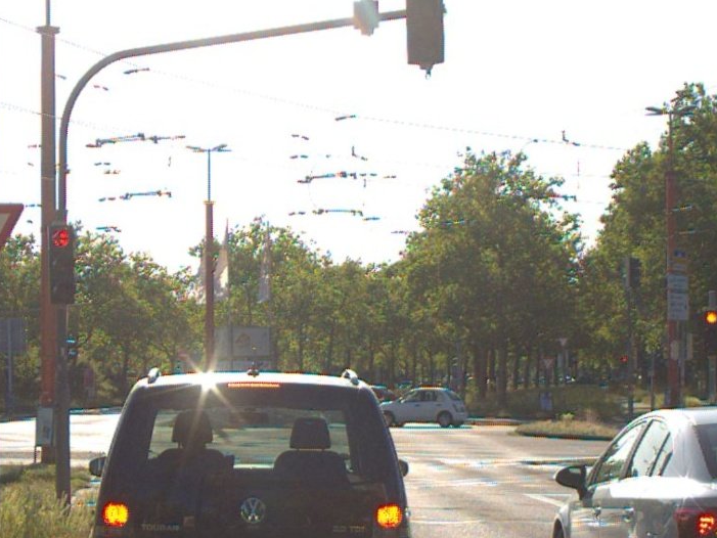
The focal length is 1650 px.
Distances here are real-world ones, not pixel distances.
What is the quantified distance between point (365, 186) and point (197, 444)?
92.8 ft

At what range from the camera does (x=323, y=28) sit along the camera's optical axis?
17.6 metres

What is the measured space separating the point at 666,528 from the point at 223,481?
8.39 feet

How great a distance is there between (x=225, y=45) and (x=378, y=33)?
5.60 feet

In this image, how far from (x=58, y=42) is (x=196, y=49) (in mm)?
23088

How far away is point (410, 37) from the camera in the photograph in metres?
17.1

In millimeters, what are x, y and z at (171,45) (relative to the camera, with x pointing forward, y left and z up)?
(17865, 2014, 2289)

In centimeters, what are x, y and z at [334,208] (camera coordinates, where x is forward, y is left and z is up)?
(3699, 54, 128)

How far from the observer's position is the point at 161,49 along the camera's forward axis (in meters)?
17.9

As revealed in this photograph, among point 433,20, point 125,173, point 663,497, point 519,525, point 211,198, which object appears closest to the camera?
point 663,497

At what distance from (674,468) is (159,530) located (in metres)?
2.96

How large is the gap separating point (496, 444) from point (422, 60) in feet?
98.4

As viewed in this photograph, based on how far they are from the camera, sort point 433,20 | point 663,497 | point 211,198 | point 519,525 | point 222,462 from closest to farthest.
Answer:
point 663,497 < point 222,462 < point 433,20 < point 519,525 < point 211,198

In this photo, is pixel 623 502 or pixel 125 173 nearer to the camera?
pixel 623 502

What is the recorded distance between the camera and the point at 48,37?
4008 cm

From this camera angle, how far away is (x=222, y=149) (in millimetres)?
80117

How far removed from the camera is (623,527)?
9885mm

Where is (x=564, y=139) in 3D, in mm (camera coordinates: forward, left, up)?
(34974, -4261, 2559)

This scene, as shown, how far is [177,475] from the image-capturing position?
31.3 ft

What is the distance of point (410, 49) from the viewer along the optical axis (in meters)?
17.2

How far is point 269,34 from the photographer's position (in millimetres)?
17704

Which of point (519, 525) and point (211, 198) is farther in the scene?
point (211, 198)

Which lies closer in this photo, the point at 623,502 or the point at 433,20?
the point at 623,502
